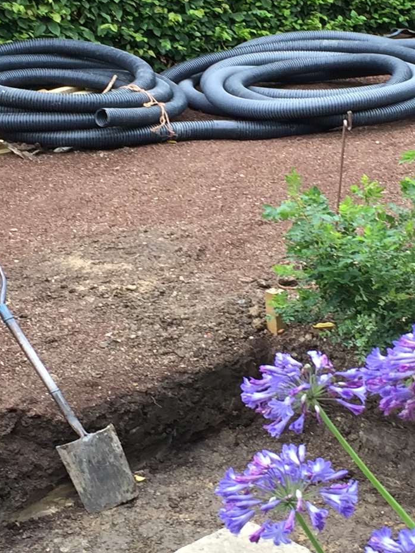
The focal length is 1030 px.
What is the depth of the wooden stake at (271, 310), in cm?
404.3
